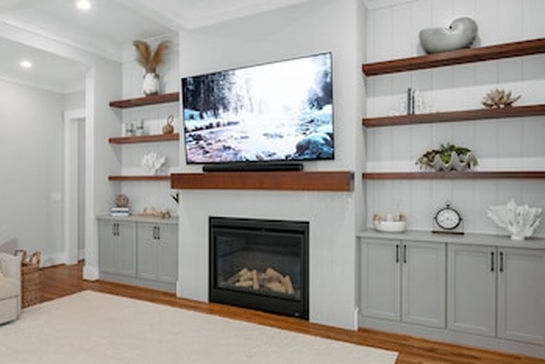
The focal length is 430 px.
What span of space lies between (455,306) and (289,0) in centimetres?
285

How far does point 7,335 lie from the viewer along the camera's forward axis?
3.07 meters

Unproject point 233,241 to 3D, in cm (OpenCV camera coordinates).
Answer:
(-42, 60, 432)

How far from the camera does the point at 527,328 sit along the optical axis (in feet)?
11.0

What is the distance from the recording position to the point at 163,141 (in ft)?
16.9

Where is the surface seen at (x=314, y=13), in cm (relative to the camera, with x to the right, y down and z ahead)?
(33, -148, 396)

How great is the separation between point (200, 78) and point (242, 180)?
114 cm

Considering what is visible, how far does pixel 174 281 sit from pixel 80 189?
272 cm

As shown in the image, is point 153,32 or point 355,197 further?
point 153,32

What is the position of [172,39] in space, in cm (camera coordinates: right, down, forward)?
(-121, -168, 500)

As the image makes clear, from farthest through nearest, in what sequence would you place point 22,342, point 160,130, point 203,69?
point 160,130 → point 203,69 → point 22,342

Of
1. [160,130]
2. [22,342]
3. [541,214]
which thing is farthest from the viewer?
[160,130]

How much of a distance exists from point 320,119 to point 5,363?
3.05 m

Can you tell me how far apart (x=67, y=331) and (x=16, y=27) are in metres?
3.06

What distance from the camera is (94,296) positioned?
429 cm

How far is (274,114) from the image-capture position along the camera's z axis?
13.1ft

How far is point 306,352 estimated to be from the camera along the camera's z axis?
3.16 m

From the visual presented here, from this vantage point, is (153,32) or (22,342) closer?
(22,342)

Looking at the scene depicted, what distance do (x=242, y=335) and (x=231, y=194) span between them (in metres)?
1.40

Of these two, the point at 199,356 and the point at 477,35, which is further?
the point at 477,35

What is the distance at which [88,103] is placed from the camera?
510cm

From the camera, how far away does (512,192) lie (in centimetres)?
380

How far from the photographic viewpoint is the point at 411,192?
160 inches
